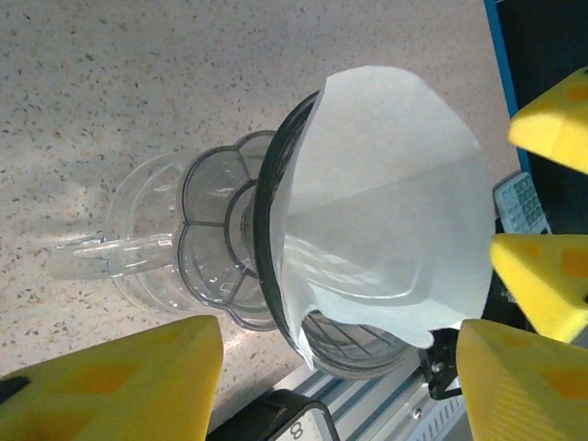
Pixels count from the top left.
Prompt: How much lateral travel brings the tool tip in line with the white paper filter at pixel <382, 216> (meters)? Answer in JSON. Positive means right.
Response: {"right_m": 0.018}

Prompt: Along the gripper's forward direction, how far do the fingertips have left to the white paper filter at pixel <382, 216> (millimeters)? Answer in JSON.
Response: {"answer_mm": 81}

